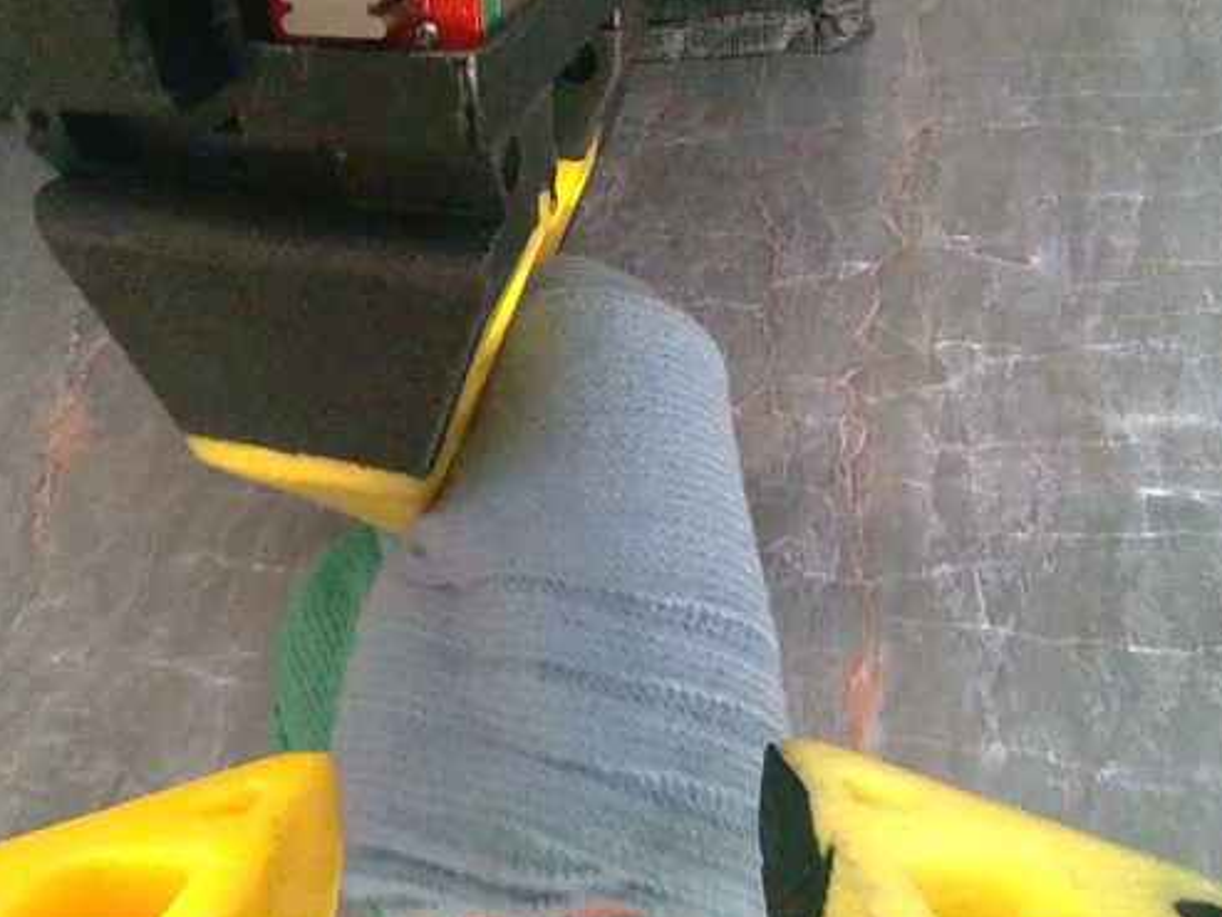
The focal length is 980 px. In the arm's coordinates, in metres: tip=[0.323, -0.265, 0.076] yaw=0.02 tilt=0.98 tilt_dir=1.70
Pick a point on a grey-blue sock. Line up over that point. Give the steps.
Grey-blue sock: pixel (571, 655)
Where the gripper would land: (578, 828)
Error right in the image ≈ 0.000 m
Error up in the image ≈ 0.019 m
Image right, in the arm's axes = (cos(yaw), sin(yaw)) = (cos(0.02), sin(0.02)) = (1.000, 0.020)
Image up, in the arm's axes = (-sin(yaw), cos(yaw)) = (-0.020, 1.000)
Move = error right · image right + error up · image up = 0.000 · (1.000, 0.020) + 0.019 · (-0.020, 1.000) = (0.000, 0.019) m
Target = tip + move = (0.323, -0.265) + (0.000, 0.019) = (0.323, -0.246) m
Length of the move = √(0.000² + 0.019²) = 0.019 m
Lined up to begin with (within 0.02 m)? 0.019 < 0.02, so yes
